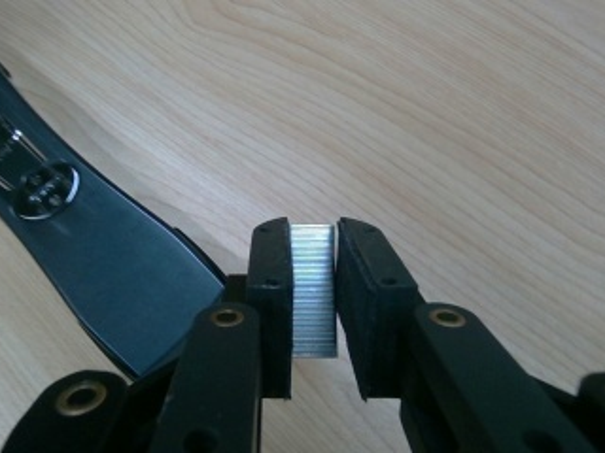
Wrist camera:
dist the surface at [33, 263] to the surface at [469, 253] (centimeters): 18.4
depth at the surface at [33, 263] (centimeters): 16.6
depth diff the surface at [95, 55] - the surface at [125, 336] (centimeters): 6.7
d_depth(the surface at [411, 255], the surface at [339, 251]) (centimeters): 7.4
